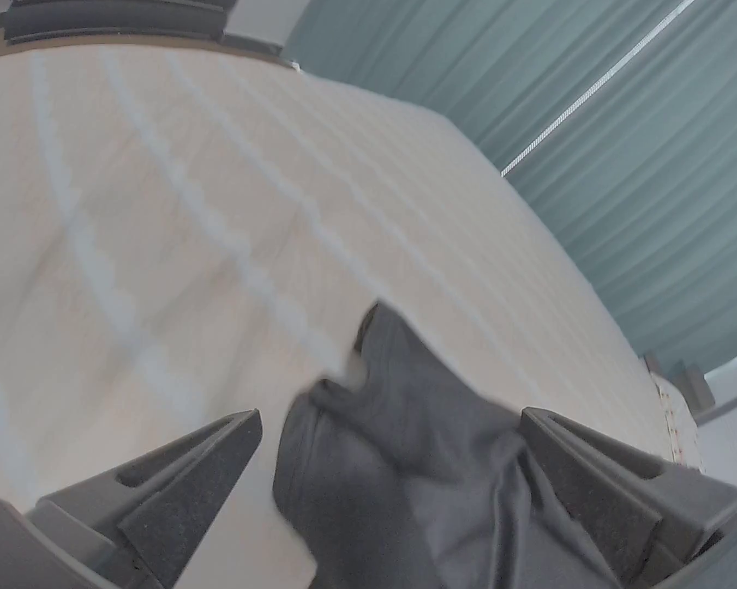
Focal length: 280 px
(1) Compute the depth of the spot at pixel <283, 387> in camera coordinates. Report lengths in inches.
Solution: About 5.6 in from the camera.
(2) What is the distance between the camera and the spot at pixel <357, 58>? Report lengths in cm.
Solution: Roughly 130.5 cm.
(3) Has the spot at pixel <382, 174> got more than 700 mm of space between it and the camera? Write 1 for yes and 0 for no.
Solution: 0
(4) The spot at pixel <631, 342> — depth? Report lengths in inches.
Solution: Maybe 45.8 in.
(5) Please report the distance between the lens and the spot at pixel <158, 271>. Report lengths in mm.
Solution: That's 132 mm.
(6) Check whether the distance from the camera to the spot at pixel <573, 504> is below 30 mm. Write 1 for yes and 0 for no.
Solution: 0
